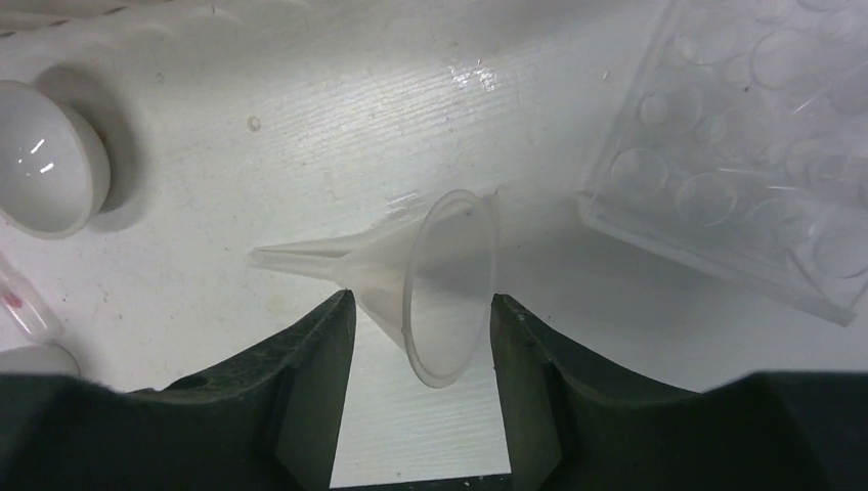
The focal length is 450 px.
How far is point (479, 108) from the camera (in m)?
0.159
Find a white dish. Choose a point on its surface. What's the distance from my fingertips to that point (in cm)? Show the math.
Where the fingertips would meet: at (421, 299), depth ≈ 14.9 cm
White dish: at (55, 174), depth ≈ 20.6 cm
Ahead = object depth - fingertip depth = 20.6 - 14.9 = 5.7 cm
Right of the fingertips ≈ -17.3 cm
Down from the fingertips ≈ -5.1 cm
Straight-line distance = sqrt(ahead^2 + right^2 + down^2) = sqrt(5.7^2 + (-17.3)^2 + (-5.1)^2) = 18.9 cm
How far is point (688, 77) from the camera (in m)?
0.141
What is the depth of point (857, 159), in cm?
13.6
